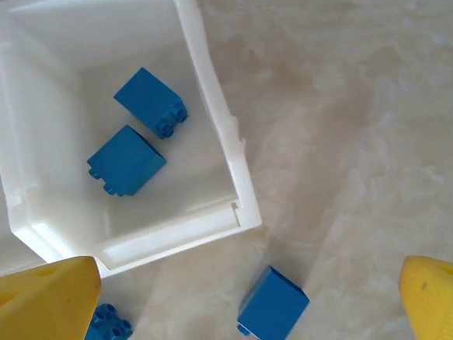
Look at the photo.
What's the hand-relative offset to the loose blue block at pixel (272, 305) in millimeters? Answer in a sentence. Your fingertips get to the loose blue block at pixel (272, 305) if you move the hand 15 mm right, 100 mm down and 67 mm forward.
